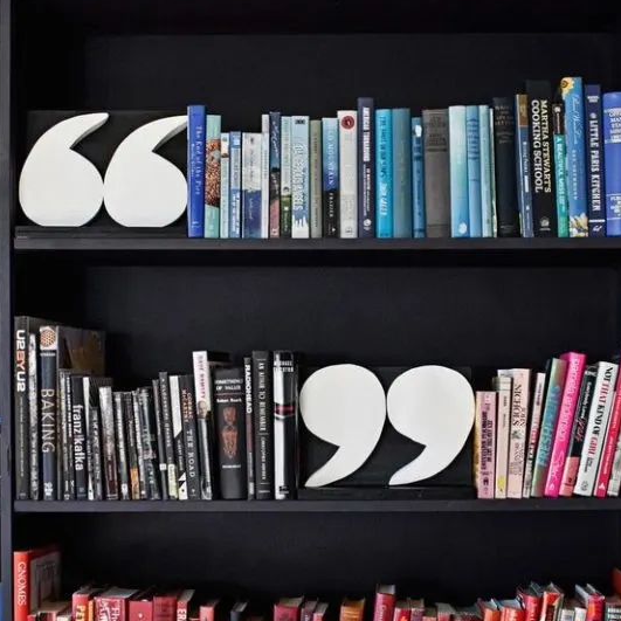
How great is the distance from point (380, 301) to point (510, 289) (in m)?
0.25

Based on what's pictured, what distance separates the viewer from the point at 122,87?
2114 mm

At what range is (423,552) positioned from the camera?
6.70ft

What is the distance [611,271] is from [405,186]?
49cm

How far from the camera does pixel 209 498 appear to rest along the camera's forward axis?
1799 mm

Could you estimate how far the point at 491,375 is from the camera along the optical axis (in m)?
2.04

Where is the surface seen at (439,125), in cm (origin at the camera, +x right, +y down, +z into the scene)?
(22, -31, 183)

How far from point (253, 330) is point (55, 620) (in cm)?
63

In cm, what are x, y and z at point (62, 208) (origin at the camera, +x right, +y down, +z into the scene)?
(-42, -17, 186)

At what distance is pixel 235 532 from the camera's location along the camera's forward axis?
6.75 ft

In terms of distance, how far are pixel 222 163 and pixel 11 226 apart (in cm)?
37

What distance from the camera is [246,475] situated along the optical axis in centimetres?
181

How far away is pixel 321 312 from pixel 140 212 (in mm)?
412

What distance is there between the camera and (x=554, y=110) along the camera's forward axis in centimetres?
180

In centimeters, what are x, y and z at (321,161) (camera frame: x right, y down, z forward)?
(2, -25, 184)

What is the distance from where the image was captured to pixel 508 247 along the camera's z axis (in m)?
1.78

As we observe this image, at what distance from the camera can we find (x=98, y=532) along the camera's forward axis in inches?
81.0

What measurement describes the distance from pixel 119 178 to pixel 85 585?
745mm
